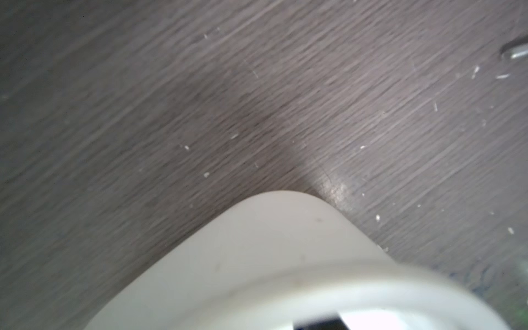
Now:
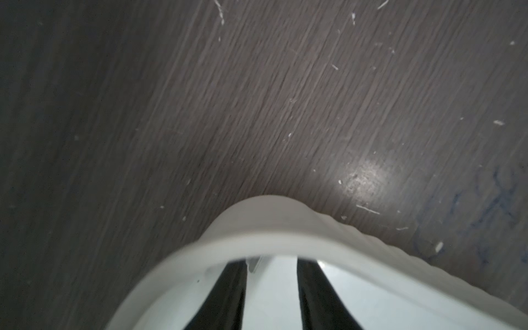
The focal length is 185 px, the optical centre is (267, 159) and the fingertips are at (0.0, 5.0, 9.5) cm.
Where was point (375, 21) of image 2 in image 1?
[489, 87]
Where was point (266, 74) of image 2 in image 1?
[376, 71]
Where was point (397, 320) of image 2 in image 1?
out of view
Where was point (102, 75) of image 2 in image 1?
out of view
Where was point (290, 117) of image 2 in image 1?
[373, 130]
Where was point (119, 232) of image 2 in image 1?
[113, 149]
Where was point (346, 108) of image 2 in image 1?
[422, 152]
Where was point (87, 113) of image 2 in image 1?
out of view
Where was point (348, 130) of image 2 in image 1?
[410, 173]
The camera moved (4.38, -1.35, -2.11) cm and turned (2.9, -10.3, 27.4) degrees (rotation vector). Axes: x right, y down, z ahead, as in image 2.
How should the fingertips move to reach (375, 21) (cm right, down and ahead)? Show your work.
In image 1: (489, 87)
Lens distortion: small
Without the rotation = (489, 87) rotated by (-2.9, 10.3, -27.4) degrees = (503, -41)
Disparity in x = 503 - 375 = 128 px
Pixels from centre = 503 - 267 = 236 px
Depth = (focal length * move right - pixels from centre * move ahead) / disparity = (185 * 4.38 - 236 * (-2.11)) / 128 = (810.3 - (-497.96)) / 128 = 1308.26 / 128 = 10.2 cm
Right of the camera ~ 6.0 cm
Down from the camera ~ -7.2 cm
From the fingertips = (right, down, depth) - fingertips = (6.0, -7.2, 10.2) - (0.0, 5.0, 9.5) = (6.0, -12.2, 0.7) cm
Between the fingers? no
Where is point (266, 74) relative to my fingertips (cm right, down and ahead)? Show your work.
In image 1: (376, 71)
Lens distortion: small
Without the rotation = (376, 71) rotated by (-2.9, 10.3, -27.4) degrees = (363, 22)
Disparity in x = 363 - 266 = 97 px
Pixels from centre = 363 - 267 = 96 px
Depth = (focal length * move right - pixels from centre * move ahead) / disparity = (185 * 4.38 - 96 * (-2.11)) / 97 = (810.3 - (-202.56)) / 97 = 1012.86 / 97 = 10.4 cm
Right of the camera ~ -0.1 cm
Down from the camera ~ -4.5 cm
From the fingertips = (right, down, depth) - fingertips = (-0.1, -4.5, 10.4) - (0.0, 5.0, 9.5) = (-0.1, -9.5, 0.9) cm
Between the fingers? no
